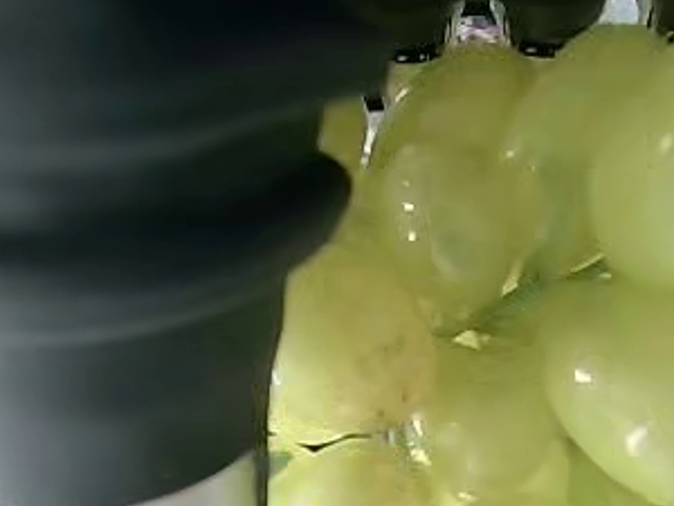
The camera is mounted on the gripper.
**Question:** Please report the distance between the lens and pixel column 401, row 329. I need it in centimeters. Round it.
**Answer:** 9cm.

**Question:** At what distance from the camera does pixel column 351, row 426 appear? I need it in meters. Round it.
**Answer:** 0.09m.

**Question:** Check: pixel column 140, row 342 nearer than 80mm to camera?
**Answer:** Yes.

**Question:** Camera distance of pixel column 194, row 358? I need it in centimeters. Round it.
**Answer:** 6cm.

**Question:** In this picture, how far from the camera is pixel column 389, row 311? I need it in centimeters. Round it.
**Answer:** 9cm.

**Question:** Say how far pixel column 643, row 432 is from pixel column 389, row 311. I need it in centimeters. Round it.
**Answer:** 3cm.

